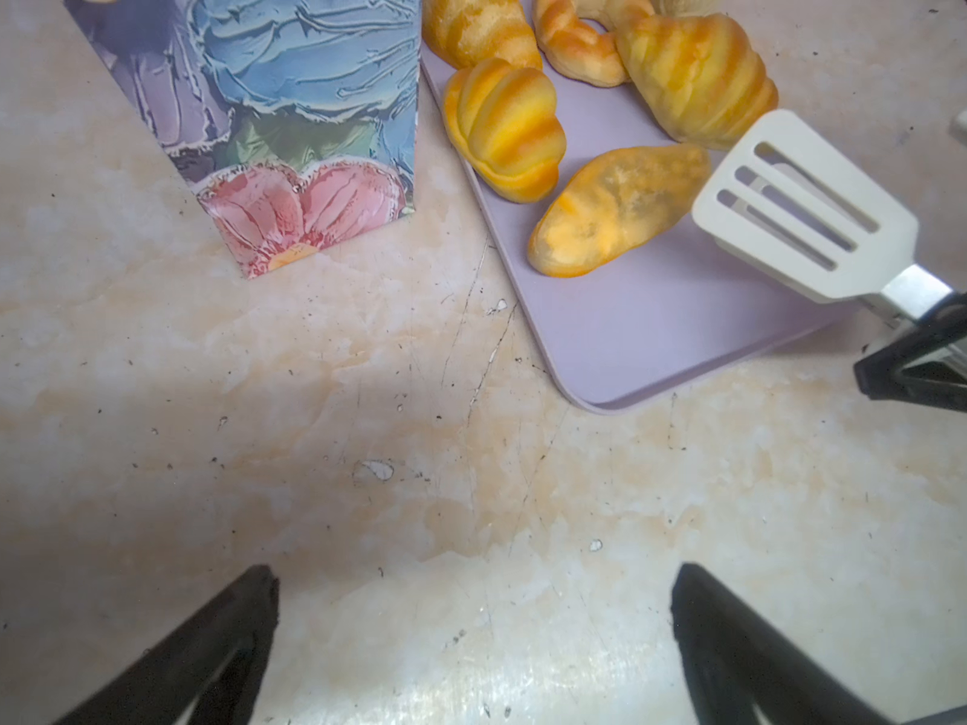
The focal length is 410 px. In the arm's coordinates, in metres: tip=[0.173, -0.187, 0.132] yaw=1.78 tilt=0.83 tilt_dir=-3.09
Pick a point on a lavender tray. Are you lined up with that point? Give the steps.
Lavender tray: pixel (676, 310)
Spot straight below the gripper: (428, 552)
Gap right in the picture ≈ 0.164 m
Gap up in the picture ≈ 0.137 m
Picture right, in the arm's axes = (cos(yaw), sin(yaw)) = (cos(1.78), sin(1.78)) = (-0.208, 0.978)
Picture up, in the arm's axes = (-sin(yaw), cos(yaw)) = (-0.978, -0.208)
Move = gap right * picture right + gap up * picture up = 0.164 * (-0.208, 0.978) + 0.137 * (-0.978, -0.208) = (-0.168, 0.132) m
Goal = tip + move = (0.173, -0.187) + (-0.168, 0.132) = (0.005, -0.055) m
Distance to move = sqrt((-0.168)^2 + 0.132^2) = 0.214 m
Lined up (within 0.02 m)? 0.214 >= 0.02, so no
